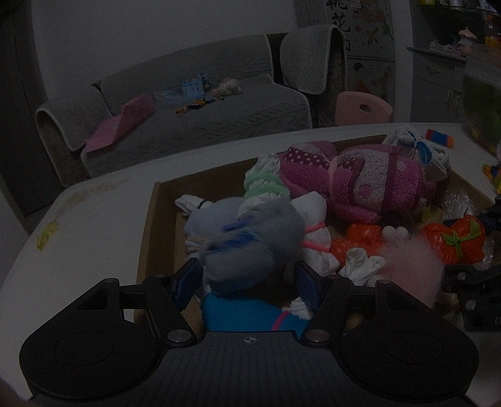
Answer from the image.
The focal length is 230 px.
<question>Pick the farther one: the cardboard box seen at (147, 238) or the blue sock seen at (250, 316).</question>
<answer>cardboard box</answer>
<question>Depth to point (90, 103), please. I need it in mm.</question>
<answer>1059</answer>
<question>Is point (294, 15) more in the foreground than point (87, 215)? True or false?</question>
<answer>False.</answer>
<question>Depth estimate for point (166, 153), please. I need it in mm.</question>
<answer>1014</answer>
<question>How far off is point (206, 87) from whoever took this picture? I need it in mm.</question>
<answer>1262</answer>
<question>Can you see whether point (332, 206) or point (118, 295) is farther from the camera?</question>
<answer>point (332, 206)</answer>
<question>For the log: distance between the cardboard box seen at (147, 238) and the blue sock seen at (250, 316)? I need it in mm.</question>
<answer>115</answer>
